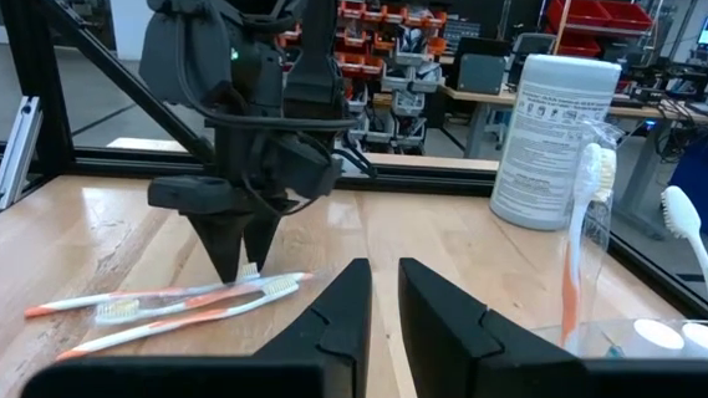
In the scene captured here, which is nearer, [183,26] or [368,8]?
[183,26]

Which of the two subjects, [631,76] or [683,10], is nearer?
[631,76]

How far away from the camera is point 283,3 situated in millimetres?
304

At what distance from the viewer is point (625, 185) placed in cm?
307.8

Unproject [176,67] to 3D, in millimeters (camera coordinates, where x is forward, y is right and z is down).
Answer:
(256, -114, -84)

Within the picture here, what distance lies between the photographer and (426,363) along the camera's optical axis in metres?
0.080

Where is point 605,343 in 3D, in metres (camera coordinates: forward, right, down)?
(0.236, 0.147, 0.085)

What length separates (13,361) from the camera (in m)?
0.269

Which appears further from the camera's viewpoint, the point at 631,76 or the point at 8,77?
the point at 8,77

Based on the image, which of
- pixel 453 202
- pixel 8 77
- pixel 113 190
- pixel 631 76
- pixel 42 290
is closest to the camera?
pixel 42 290

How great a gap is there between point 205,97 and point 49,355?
0.216m

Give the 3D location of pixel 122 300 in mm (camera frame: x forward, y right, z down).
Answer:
(336, -198, 87)

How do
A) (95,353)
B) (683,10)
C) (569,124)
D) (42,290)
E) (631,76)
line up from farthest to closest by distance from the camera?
1. (683,10)
2. (631,76)
3. (569,124)
4. (42,290)
5. (95,353)

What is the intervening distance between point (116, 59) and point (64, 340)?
0.373 metres

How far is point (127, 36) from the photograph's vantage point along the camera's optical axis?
4.645m

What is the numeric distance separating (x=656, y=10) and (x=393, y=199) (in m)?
5.417

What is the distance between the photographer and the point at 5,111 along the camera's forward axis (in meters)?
2.949

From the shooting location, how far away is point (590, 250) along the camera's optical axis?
10.01 inches

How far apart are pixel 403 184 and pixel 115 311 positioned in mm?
411

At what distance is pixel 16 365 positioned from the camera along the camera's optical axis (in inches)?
10.53

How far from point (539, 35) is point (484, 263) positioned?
12.090 feet

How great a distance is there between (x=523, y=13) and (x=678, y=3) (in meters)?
1.625

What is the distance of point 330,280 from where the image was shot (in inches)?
15.50
